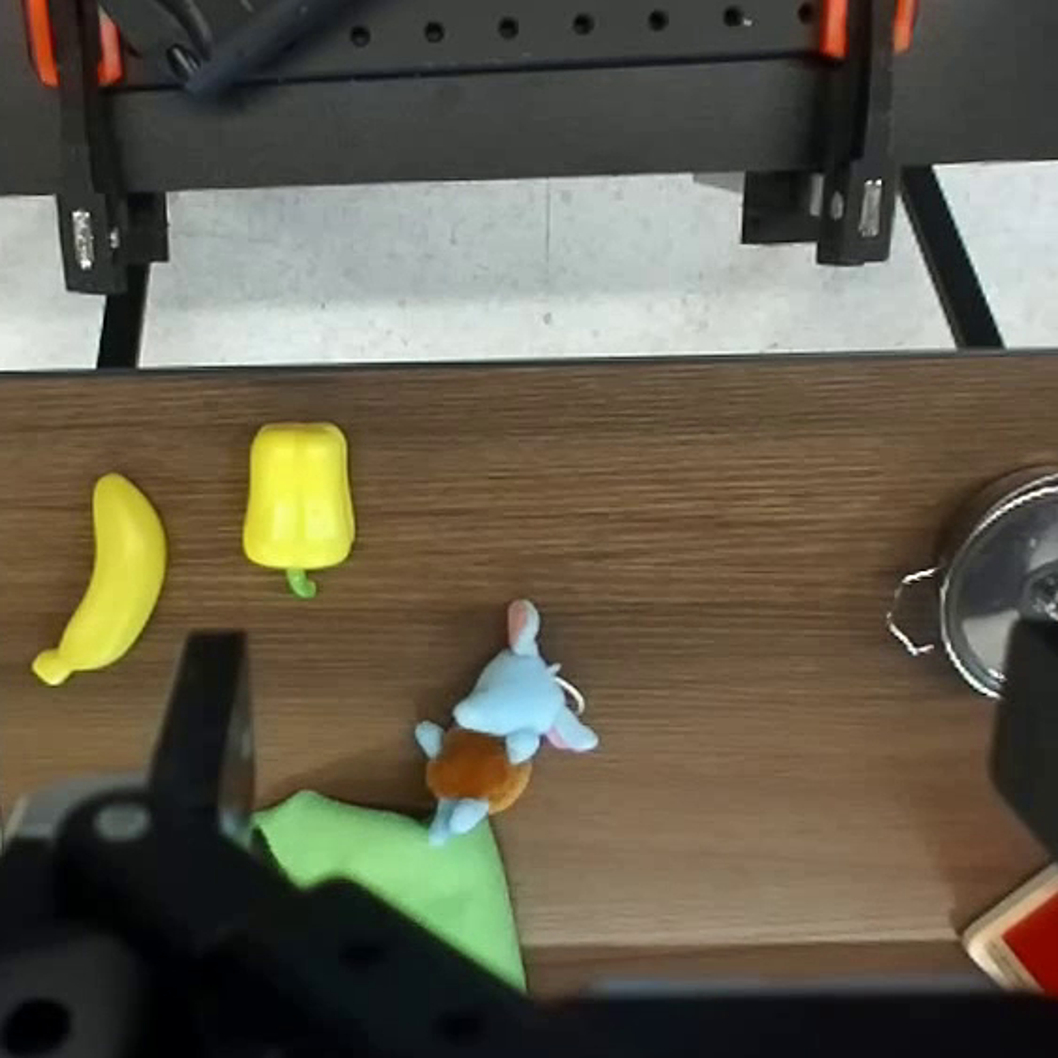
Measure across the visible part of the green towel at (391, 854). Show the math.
True size ≈ 11.9 cm
Opposite edges: (285, 803), (511, 912)
Size in pixels = √((511 - 285)² + (912 - 803)²) = 251 px
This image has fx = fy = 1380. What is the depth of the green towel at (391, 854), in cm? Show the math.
Depth = focal length · true size / size in pixels = 1380 · 11.9 / 251 = 65.4 cm
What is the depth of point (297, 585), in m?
0.569
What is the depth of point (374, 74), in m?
0.478
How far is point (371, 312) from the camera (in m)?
1.219
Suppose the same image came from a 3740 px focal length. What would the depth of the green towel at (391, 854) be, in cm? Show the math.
Depth = focal length · true size / size in pixels = 3740 · 11.9 / 251 = 177.3 cm
